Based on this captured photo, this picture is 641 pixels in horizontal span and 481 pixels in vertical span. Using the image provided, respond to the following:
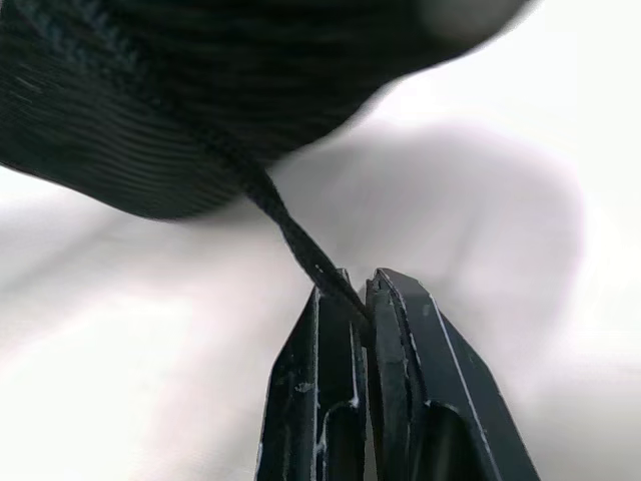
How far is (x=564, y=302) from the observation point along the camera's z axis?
9.8 centimetres

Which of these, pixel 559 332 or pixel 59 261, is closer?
pixel 559 332

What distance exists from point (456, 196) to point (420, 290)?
2.32 inches

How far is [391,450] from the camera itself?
6.1 cm

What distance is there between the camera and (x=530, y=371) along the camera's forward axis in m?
0.087

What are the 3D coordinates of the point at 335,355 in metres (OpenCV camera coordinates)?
(0.003, 0.019, 0.065)

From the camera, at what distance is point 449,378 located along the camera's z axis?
6.1 centimetres

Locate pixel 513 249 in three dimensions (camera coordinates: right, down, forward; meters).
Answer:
(0.056, 0.002, 0.111)

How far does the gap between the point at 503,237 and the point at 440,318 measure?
0.179 ft

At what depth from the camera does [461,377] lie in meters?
0.062

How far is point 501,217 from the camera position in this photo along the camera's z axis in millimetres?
120

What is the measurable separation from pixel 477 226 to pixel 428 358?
66mm

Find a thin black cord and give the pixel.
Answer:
[292,237]

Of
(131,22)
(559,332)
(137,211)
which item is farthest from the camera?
(137,211)

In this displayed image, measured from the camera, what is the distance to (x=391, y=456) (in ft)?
0.199

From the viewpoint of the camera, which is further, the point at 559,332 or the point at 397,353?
the point at 559,332

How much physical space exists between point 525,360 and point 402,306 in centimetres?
3.8

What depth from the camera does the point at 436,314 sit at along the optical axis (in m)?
0.073
